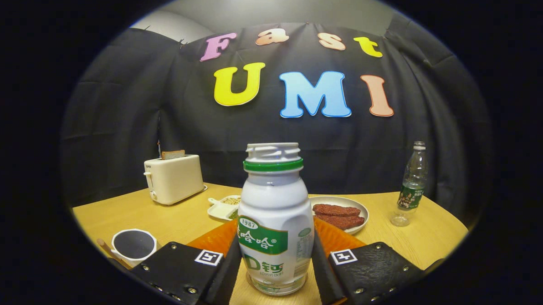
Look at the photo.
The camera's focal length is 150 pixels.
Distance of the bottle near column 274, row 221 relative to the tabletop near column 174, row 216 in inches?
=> About 14.9 in, straight-line.
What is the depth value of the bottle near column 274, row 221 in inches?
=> The depth is 3.1 in.
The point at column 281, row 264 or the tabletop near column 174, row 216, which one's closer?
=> The point at column 281, row 264, by the look of it.
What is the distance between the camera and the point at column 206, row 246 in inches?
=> 3.1 in, roughly.
